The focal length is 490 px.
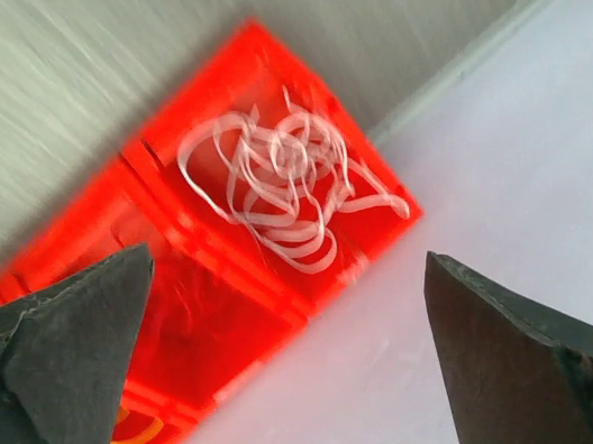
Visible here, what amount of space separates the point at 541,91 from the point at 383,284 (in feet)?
0.67

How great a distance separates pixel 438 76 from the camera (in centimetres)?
40.7

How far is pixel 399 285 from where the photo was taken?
1.201 feet

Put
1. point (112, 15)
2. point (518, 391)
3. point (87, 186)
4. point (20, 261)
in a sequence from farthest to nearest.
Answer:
point (87, 186)
point (20, 261)
point (112, 15)
point (518, 391)

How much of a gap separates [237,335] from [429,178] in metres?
0.21

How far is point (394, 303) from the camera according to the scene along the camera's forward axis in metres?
0.36

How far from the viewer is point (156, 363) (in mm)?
380

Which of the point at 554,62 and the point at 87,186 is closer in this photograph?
the point at 87,186

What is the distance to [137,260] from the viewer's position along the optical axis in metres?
0.14

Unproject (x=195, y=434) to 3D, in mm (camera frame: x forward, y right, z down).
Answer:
(396, -81, 171)

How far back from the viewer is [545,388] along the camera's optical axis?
0.260 feet

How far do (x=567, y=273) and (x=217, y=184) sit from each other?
24.6 cm

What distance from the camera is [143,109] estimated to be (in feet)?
1.08

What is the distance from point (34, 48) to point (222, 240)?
0.16m

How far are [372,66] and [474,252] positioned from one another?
163 mm

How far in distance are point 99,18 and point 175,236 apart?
14.2cm

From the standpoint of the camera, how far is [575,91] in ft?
1.22

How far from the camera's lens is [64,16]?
285 mm

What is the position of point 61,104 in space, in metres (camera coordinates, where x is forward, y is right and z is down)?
(0.309, -0.152, -0.076)

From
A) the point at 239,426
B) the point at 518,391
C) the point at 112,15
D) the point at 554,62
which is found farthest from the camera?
the point at 554,62

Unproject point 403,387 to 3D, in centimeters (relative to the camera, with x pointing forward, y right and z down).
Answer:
(31.9, 7.0, 10.7)

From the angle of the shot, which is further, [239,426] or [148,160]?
[239,426]

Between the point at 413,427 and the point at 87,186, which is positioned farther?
the point at 87,186
